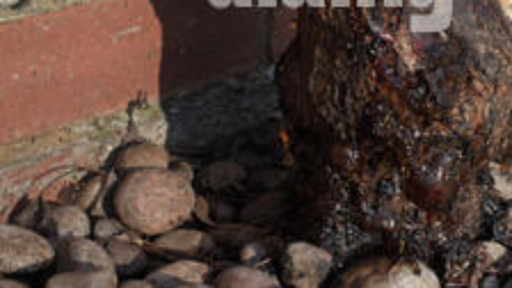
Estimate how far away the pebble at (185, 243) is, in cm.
80.8
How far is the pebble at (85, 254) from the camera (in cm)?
75.2
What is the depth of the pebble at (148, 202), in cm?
82.3
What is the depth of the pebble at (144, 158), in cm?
85.7
